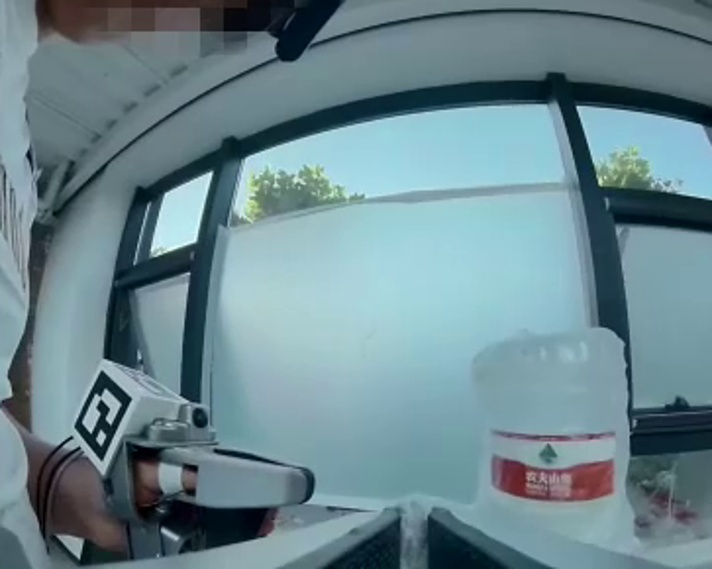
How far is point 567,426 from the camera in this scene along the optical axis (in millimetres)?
308

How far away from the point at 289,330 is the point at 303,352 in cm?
11.6

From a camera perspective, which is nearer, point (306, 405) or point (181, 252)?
point (306, 405)

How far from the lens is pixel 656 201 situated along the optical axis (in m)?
0.776

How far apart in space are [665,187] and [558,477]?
4.591 feet

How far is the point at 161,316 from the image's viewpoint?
1.687m

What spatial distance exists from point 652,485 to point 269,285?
6.502 feet

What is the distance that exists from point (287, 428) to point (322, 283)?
0.612 m

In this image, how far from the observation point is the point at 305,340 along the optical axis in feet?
3.926

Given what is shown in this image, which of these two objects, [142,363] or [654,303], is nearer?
[654,303]

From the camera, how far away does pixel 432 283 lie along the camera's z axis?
1.066 meters

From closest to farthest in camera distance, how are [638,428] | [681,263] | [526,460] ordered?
[526,460], [638,428], [681,263]

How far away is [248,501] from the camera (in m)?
0.164

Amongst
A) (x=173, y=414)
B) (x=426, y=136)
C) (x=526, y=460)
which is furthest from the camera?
(x=426, y=136)

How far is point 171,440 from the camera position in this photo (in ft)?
0.663

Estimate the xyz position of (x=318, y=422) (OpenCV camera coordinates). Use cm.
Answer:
(-16.0, 52.5, 107.1)

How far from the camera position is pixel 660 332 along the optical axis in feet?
2.379

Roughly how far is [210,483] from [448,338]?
0.921 m

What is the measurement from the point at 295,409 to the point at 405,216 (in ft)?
2.908

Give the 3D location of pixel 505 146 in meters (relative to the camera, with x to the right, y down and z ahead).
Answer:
(0.599, -0.619, 1.161)

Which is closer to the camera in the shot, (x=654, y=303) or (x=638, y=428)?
(x=638, y=428)

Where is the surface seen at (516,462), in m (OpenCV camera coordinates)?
(0.234, 0.255, 0.338)

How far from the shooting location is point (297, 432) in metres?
1.095
